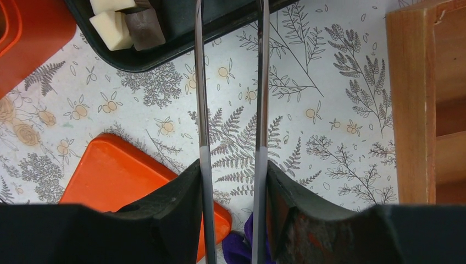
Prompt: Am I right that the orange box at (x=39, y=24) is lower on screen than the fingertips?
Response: No.

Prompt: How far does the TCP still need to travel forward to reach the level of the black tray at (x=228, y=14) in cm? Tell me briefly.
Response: Approx. 11.6 cm.

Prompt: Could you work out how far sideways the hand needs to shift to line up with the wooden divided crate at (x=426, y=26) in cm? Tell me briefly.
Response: Best guess: 11.5 cm right.

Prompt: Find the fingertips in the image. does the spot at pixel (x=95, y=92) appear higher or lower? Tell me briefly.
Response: The spot at pixel (x=95, y=92) is higher in the image.

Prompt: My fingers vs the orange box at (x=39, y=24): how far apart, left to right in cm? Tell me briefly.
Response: Approximately 14.6 cm left.

